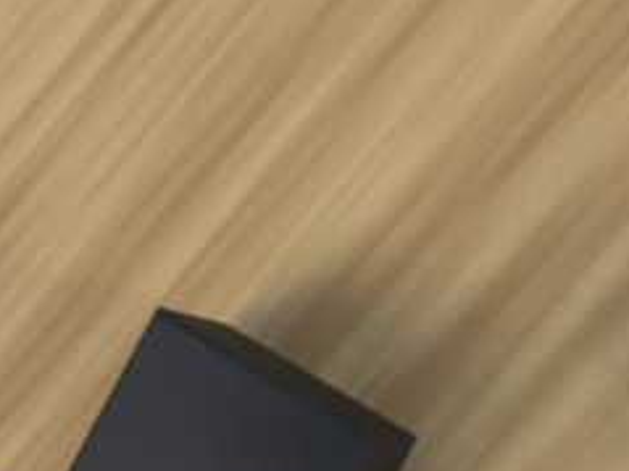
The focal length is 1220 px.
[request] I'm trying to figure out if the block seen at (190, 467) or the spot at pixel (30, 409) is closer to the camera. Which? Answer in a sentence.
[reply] Between the block seen at (190, 467) and the spot at pixel (30, 409), the lens is nearest to the block seen at (190, 467).
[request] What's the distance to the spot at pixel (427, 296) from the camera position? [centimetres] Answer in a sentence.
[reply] The camera sees the spot at pixel (427, 296) at a depth of 19.1 centimetres.
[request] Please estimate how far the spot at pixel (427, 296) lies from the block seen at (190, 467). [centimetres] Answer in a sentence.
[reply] Taking depth into account, the spot at pixel (427, 296) and the block seen at (190, 467) are 4.9 centimetres apart.
